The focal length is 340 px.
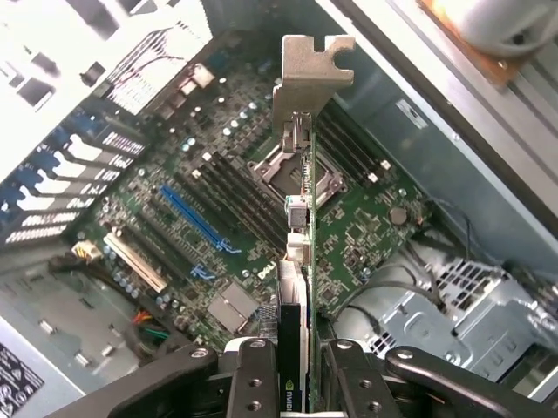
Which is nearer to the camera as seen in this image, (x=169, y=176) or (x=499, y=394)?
(x=499, y=394)

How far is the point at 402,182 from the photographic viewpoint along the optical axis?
39.9 centimetres

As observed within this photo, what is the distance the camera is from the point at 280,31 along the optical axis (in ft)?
1.158

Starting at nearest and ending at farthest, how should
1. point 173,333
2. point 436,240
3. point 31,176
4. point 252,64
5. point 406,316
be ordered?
point 31,176, point 406,316, point 173,333, point 252,64, point 436,240

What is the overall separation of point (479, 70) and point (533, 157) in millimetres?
127

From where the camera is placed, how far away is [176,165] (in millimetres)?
389

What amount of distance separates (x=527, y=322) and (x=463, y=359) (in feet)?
0.214

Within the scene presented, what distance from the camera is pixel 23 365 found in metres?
0.247

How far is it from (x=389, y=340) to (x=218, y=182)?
10.46 inches

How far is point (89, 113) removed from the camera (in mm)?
269

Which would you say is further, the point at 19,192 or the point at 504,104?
the point at 504,104

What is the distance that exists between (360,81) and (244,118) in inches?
5.39

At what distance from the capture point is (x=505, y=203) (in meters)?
0.267

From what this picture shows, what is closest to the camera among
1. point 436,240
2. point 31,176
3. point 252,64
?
point 31,176

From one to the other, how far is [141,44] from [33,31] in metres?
0.252

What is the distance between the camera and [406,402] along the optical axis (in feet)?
0.306

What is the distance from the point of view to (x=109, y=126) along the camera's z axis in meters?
0.282

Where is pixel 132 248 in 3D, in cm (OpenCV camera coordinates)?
(-16.5, 4.1, 38.9)

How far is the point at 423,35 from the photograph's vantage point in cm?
41.8

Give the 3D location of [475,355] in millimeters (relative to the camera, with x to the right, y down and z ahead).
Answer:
(189, 137, 325)

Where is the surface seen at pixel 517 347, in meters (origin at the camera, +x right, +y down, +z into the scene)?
(0.230, 0.129, 0.326)

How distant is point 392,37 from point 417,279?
0.295m

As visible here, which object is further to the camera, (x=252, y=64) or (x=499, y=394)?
(x=252, y=64)
